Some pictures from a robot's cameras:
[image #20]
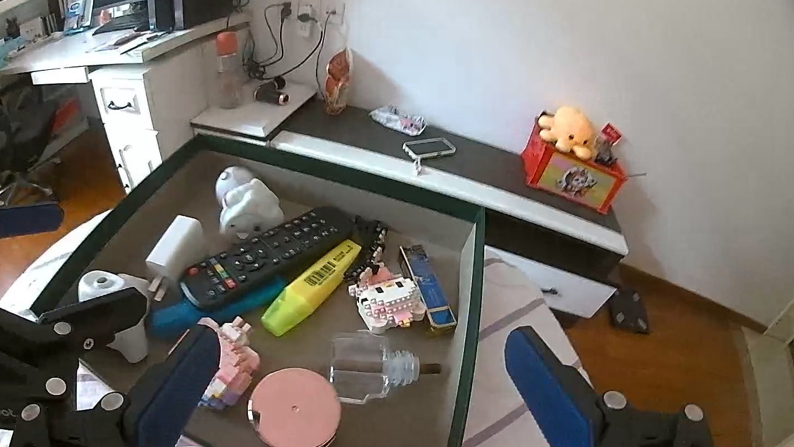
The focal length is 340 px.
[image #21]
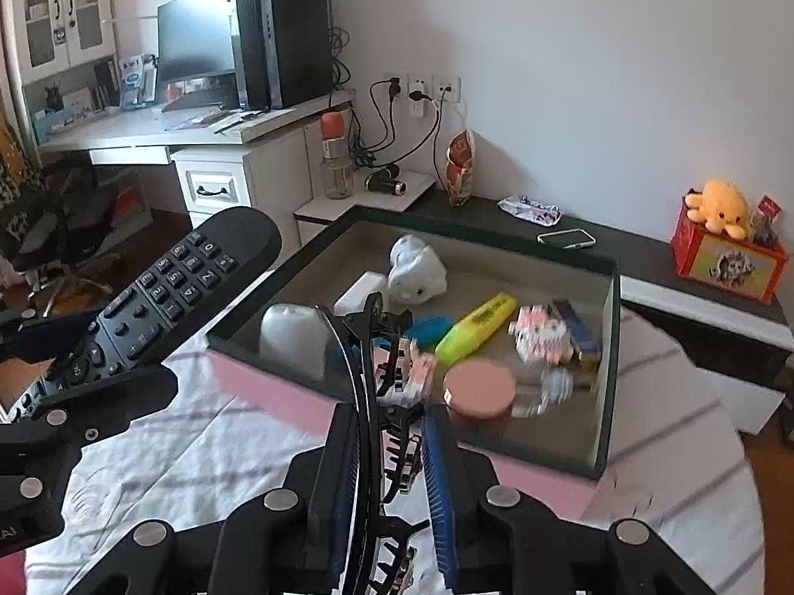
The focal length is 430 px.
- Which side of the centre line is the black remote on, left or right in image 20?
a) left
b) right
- a
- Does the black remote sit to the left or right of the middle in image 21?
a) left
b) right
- a
